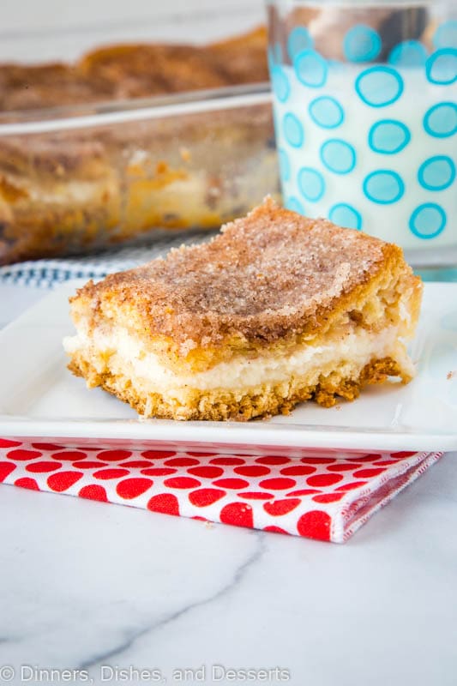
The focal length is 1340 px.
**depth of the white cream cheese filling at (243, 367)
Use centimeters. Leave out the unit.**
34.4

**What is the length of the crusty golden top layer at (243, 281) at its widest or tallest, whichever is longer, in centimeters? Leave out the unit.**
8.8

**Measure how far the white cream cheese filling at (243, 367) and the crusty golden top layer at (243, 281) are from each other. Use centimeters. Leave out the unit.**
3.0

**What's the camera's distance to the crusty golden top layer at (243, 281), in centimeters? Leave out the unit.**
36.3

